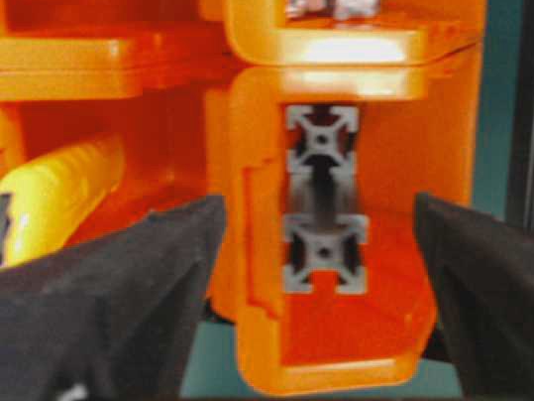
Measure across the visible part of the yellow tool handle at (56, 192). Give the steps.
True size ≈ 3.1 cm
Opposite edges: (41, 156), (73, 233)
Apparent size = √((73 - 41)² + (233 - 156)²) = 83 px
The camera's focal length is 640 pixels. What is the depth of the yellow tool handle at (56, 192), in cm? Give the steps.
Depth = focal length · true size / apparent size = 640 · 3.1 / 83 = 23.9 cm
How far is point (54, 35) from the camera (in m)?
0.23
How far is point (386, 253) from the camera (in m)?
0.30
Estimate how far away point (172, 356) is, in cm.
12.1
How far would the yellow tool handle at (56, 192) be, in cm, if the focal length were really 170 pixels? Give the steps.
Depth = focal length · true size / apparent size = 170 · 3.1 / 83 = 6.3 cm
